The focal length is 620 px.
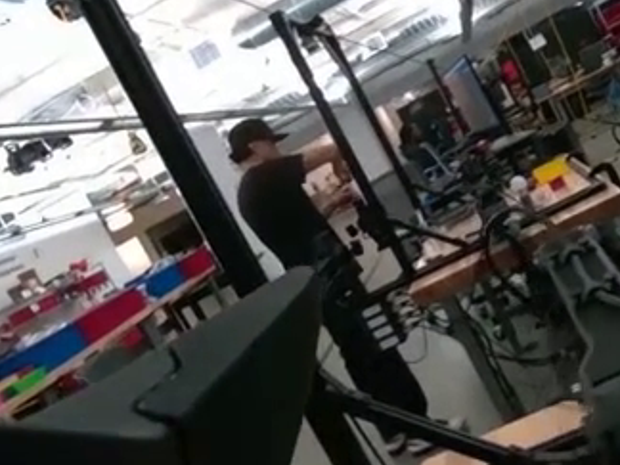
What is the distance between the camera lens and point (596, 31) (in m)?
5.230

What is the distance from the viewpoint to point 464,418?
2.569 m

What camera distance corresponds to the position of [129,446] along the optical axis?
0.055m

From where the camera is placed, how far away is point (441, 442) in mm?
790

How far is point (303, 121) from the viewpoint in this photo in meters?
5.214

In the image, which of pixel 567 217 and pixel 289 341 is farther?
pixel 567 217

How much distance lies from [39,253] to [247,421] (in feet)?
19.411

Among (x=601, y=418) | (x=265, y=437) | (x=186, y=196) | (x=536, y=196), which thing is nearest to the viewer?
(x=265, y=437)

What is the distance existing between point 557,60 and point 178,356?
5.885 metres

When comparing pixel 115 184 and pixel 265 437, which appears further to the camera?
pixel 115 184

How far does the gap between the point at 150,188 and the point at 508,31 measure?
3425 millimetres

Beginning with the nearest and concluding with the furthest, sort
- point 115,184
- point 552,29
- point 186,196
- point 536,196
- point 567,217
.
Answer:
point 186,196 < point 567,217 < point 536,196 < point 552,29 < point 115,184

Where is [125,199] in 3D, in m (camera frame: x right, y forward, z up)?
(-1.519, 5.604, 0.287)

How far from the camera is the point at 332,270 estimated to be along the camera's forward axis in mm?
2254

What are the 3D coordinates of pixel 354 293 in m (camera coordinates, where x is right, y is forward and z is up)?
(0.168, 2.258, -0.217)

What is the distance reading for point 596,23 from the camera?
5.210 metres

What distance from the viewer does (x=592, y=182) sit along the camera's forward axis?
2.034 meters

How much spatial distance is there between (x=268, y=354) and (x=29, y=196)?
5899 millimetres

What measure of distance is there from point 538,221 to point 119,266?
4445mm

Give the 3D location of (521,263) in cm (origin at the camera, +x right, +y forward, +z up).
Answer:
(67.7, 192.6, -10.1)

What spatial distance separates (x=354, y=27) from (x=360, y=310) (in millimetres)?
3527

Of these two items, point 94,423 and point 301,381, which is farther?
point 301,381

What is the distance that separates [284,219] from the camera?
2.457m
